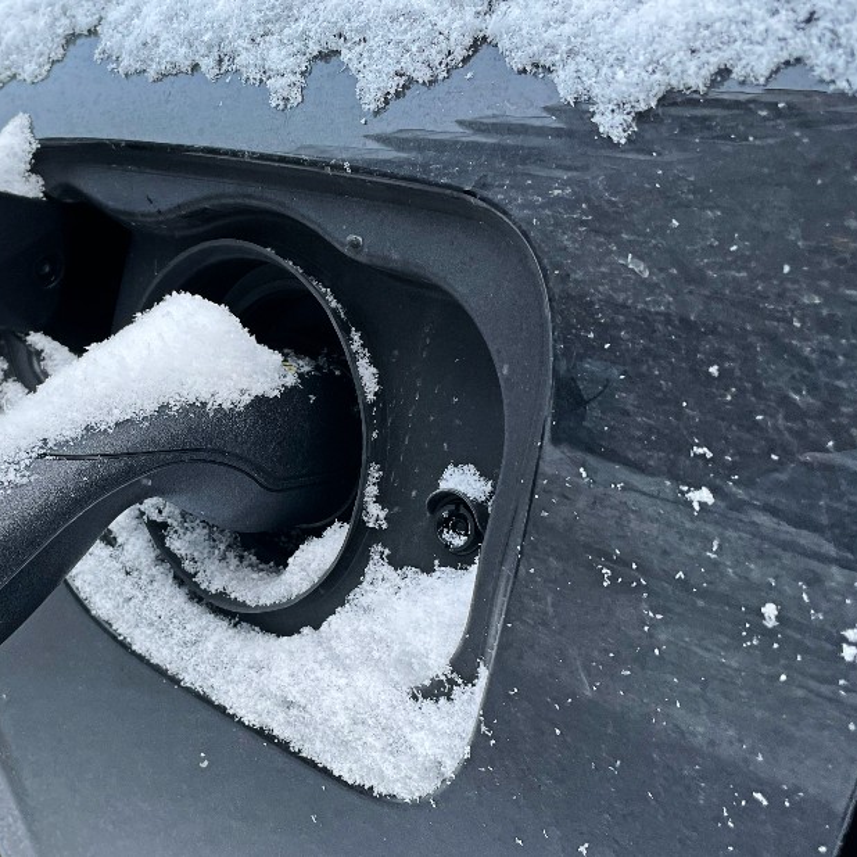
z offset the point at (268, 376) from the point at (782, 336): 11.2 cm.
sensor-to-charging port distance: 42.1 cm.
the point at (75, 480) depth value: 36.8 cm.
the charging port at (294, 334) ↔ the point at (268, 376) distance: 3.1 cm.
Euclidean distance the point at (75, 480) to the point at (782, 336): 16.8 cm.
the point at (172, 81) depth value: 38.2 cm.
